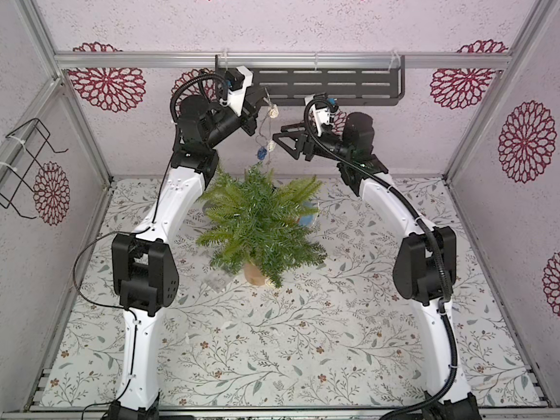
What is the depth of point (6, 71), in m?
0.795
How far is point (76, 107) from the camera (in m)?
1.037
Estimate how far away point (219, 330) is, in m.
0.902
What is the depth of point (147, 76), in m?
0.995
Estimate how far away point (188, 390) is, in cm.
81.7
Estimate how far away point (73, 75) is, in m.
0.991
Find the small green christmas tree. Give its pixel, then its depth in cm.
(257, 228), 75.1 cm
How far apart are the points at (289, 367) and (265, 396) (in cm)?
8.3
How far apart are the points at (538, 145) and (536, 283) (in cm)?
34.2
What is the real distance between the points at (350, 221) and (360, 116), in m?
0.423
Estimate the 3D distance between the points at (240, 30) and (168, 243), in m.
0.601
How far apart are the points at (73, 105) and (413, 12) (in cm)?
92.6
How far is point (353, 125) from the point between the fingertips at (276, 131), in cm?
19.8
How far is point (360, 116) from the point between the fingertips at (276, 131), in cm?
20.3
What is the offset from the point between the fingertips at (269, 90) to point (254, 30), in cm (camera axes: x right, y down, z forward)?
-3.5, -18.5, 10.1
